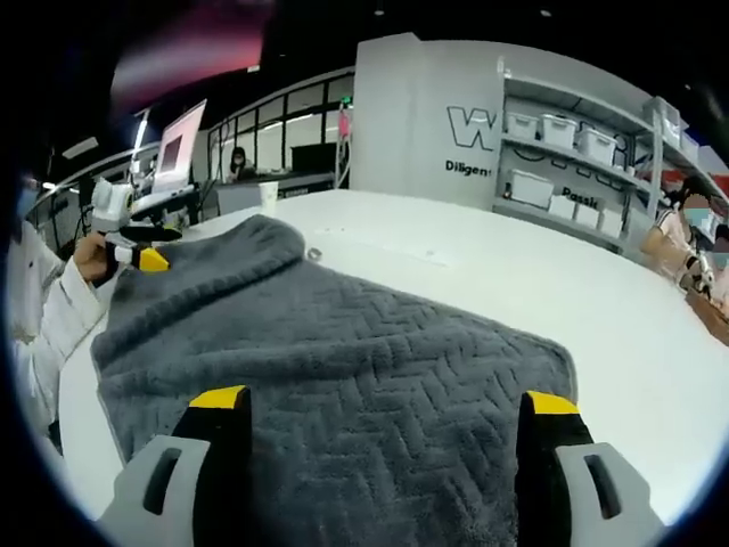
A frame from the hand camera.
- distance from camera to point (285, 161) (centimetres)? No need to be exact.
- Approx. 398 centimetres.
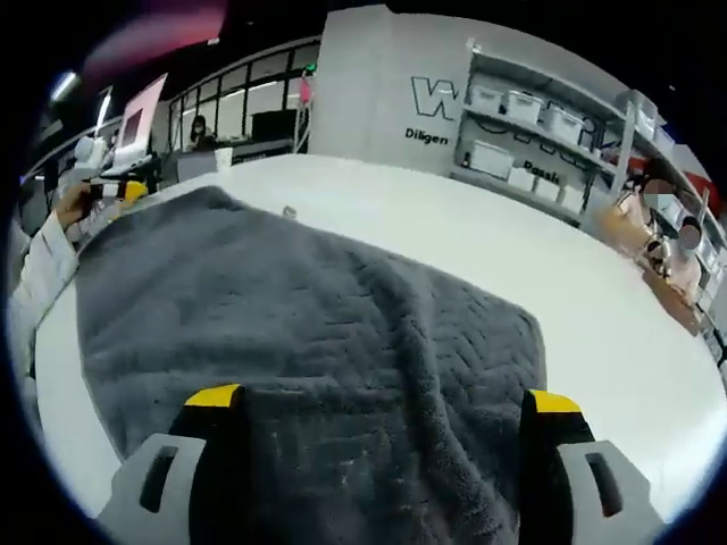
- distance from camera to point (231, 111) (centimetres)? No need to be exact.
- Approx. 316 centimetres.
